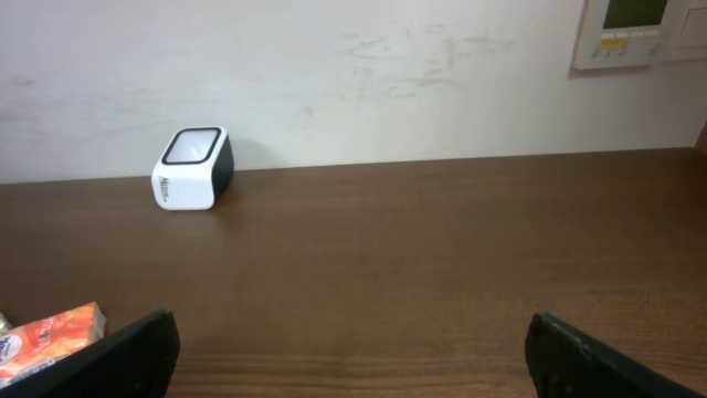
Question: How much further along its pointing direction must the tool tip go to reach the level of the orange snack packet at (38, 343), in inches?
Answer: roughly 5.4 inches

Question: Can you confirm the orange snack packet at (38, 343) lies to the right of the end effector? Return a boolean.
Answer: false

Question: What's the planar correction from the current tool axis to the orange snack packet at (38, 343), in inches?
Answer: left: 9.8 inches; down: 6.0 inches

